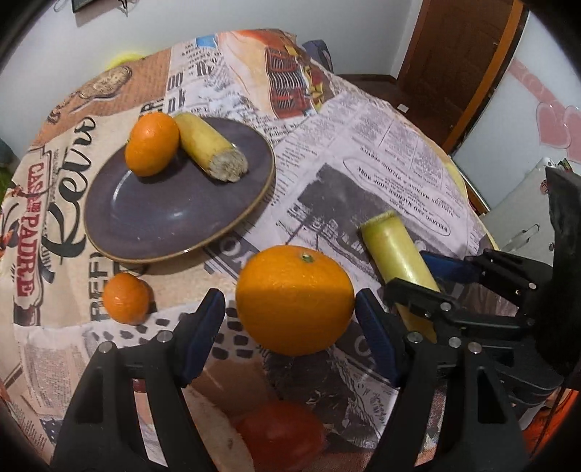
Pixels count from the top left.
What does the large orange @ (295, 297) measure across?
~6.1 centimetres
What's the camera depth reading for the small orange @ (154, 138)?
~15.6 centimetres
Looking at this photo, what's the depth of the large orange @ (295, 297)?
~9.7 centimetres
